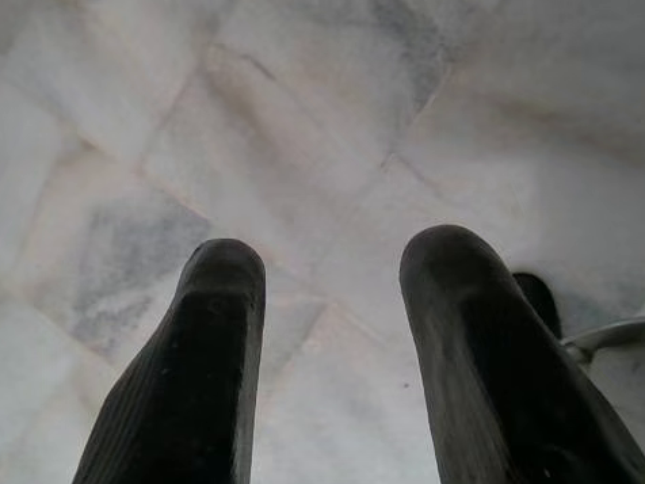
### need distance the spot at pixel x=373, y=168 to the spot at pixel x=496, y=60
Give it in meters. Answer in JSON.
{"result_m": 0.185}

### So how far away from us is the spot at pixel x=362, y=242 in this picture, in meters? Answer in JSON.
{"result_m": 0.680}

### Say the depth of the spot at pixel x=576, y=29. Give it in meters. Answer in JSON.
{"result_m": 0.623}

